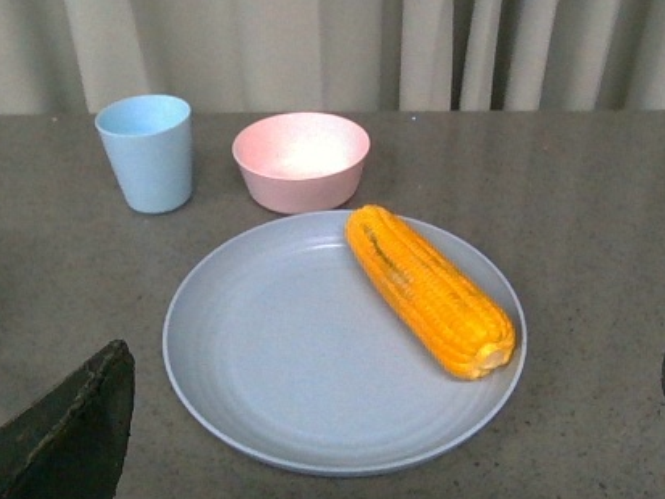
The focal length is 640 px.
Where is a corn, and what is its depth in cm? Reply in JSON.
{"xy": [459, 324], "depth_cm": 37.6}
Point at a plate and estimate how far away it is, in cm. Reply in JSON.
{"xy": [290, 358], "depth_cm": 40.8}
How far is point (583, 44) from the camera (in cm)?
69.3
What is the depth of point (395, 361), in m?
0.404
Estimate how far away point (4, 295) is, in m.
0.467
